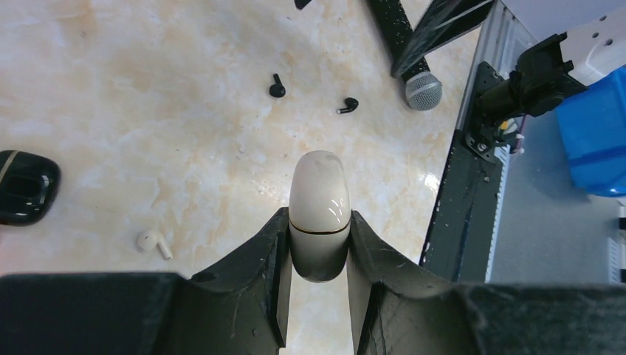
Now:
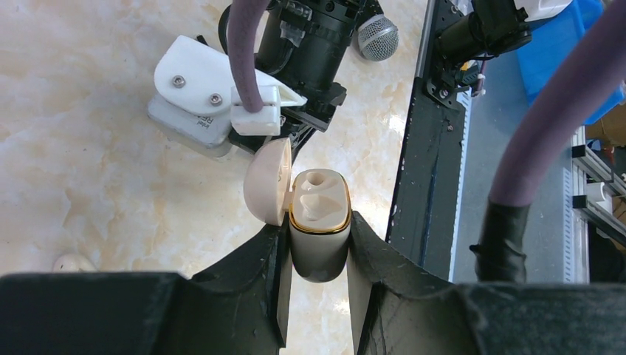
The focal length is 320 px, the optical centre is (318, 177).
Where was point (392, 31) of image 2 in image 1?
[436, 86]
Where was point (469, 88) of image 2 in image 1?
[507, 145]
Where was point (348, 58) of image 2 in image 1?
[394, 106]
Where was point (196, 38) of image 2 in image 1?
[273, 75]
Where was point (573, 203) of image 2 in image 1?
[621, 277]
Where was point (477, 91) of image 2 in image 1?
[515, 149]
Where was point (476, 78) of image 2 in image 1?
[515, 137]
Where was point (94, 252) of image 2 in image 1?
[169, 233]
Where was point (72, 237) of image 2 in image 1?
[155, 217]
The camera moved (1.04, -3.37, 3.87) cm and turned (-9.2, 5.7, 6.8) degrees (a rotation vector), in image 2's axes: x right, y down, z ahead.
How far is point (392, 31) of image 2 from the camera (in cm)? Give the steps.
Match in image 1: (436, 86)
Lens distortion: small
Without the rotation = (436, 86) rotated by (9.2, -5.7, -6.8) degrees = (392, 19)
Disparity in y = 19 - 31 = -12 px
Pixels from centre = 19 - 177 = -158 px
Depth = (focal length * move down - pixels from centre * move ahead) / disparity = (320 * (-3.37) - (-158) * 3.87) / (-12) = (-1078.4 - (-611.46)) / (-12) = -466.94 / (-12) = 38.9 cm
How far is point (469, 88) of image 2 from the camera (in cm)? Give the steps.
Match in image 1: (507, 145)
Lens distortion: small
Without the rotation = (507, 145) rotated by (9.2, -5.7, -6.8) degrees = (464, 75)
Disparity in y = 75 - 88 = -13 px
Pixels from centre = 75 - 177 = -102 px
Depth = (focal length * move down - pixels from centre * move ahead) / disparity = (320 * (-3.37) - (-102) * 3.87) / (-13) = (-1078.4 - (-394.74)) / (-13) = -683.66 / (-13) = 52.6 cm
